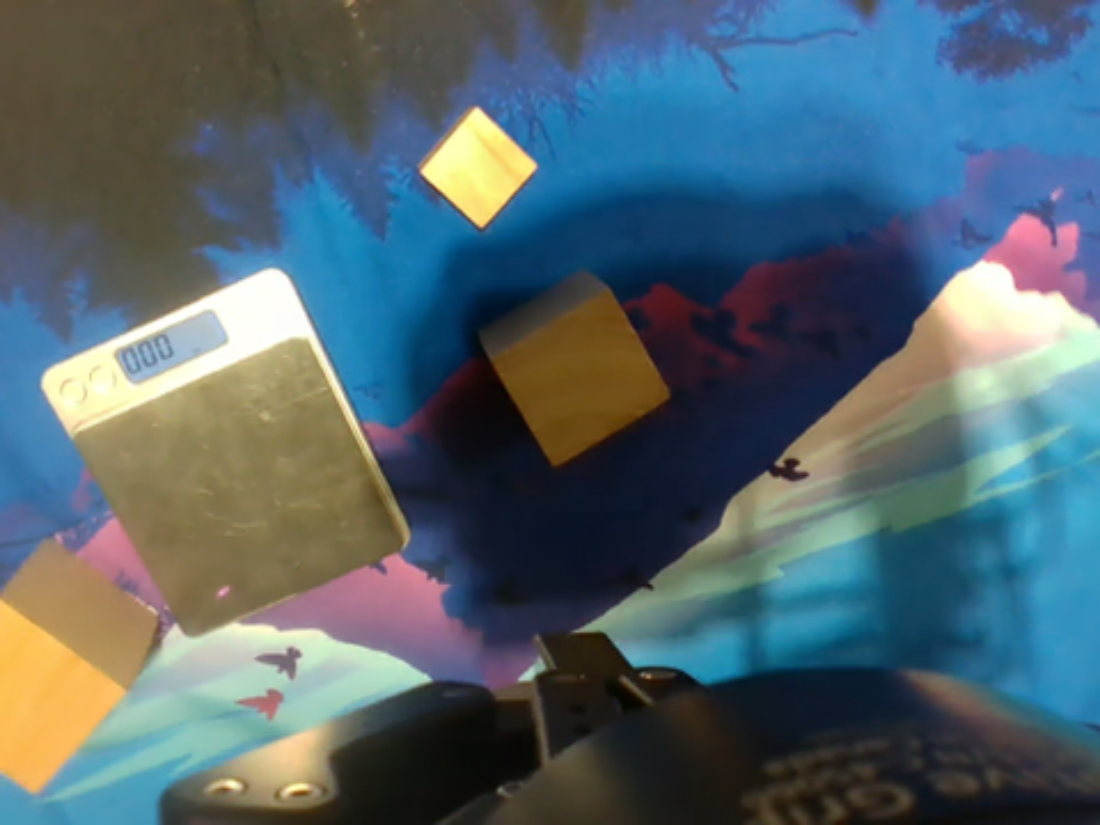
- Which side edge of the image is the scale at (205, 411) not close to, right or left?
a. right
b. left
- a.
- Which is more likely to get stuck when fed through a small hole, the block at (564, 351) or the scale at (205, 411)?
a. the scale
b. the block
- a.
- If the arm's fingers were set just wide enough for the scale at (205, 411), would they be too wide for the block at (564, 351)?
a. no
b. yes
- b.
